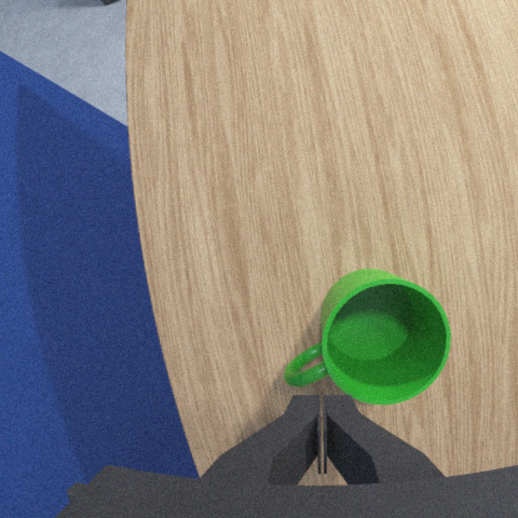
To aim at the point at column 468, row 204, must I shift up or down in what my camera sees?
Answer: up
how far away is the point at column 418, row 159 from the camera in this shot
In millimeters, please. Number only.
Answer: 317
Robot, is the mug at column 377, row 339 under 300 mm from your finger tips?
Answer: yes
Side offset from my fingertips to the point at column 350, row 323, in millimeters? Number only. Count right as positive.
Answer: +25
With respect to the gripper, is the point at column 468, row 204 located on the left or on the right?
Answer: right
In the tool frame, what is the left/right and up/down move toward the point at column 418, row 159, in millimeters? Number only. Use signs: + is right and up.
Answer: (+85, +144)
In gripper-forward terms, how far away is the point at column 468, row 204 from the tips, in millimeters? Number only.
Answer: 180
